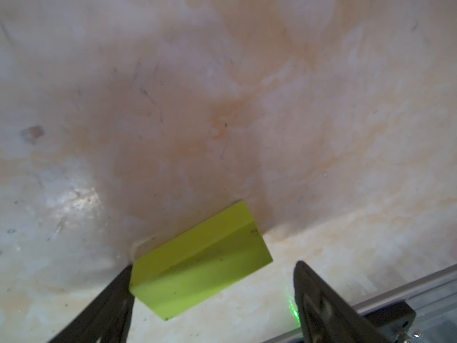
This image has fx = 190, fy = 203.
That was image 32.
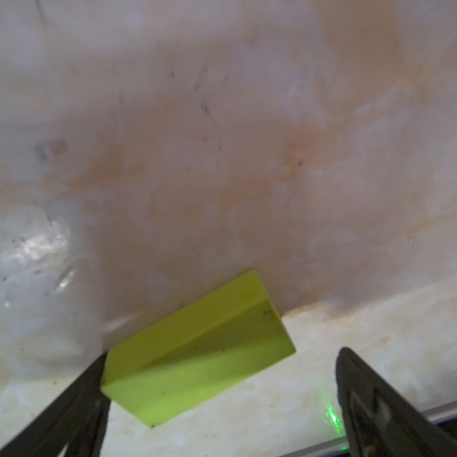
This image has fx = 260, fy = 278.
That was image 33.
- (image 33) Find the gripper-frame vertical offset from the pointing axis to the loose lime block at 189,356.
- About 1.3 cm up.
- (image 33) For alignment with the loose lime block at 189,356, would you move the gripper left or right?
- My answer: left.
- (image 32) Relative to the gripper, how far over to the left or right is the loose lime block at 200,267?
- Around 0.6 cm to the left.
